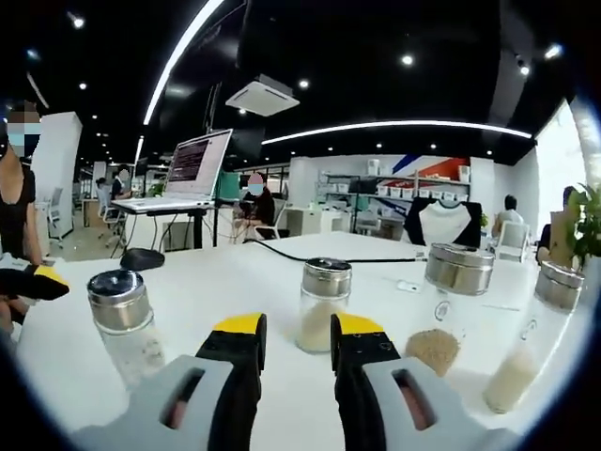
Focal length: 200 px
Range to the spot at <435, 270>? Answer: 4.2 inches
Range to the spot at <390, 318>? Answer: 8.9 inches
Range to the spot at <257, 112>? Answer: 123.0 inches
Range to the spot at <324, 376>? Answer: 5.2 inches
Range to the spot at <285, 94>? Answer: 99.1 inches
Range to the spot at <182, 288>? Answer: 10.0 inches
